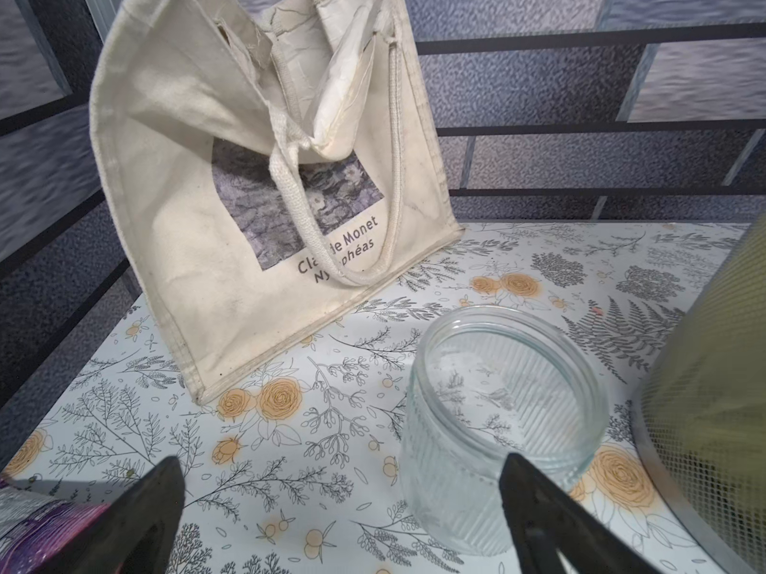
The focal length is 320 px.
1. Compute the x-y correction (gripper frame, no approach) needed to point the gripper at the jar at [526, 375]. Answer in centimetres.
The in-plane displacement from the gripper axis to the jar at [526, 375] amounts to 10.2 cm to the right and 3.2 cm down.
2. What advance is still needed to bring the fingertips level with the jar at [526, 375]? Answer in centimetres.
Only counting the approach direction, the jar at [526, 375] is forward of the fingertip plane by 7.3 cm.
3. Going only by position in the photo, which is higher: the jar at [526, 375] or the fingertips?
The jar at [526, 375] is higher in the photo.
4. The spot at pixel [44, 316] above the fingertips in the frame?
Yes.
